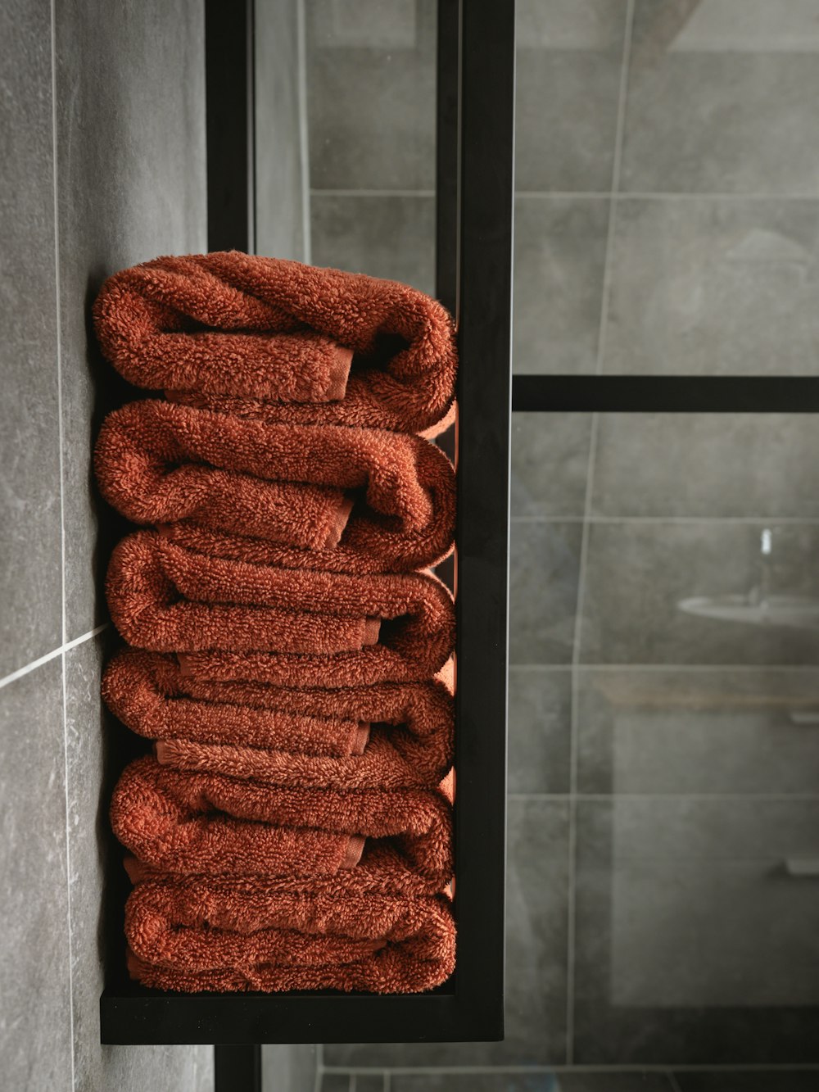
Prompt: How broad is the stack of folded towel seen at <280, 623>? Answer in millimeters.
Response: About 199mm.

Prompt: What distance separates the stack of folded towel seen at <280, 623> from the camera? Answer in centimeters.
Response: About 71.1cm.

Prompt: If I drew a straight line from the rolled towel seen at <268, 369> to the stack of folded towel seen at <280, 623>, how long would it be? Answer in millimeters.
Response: About 152mm.

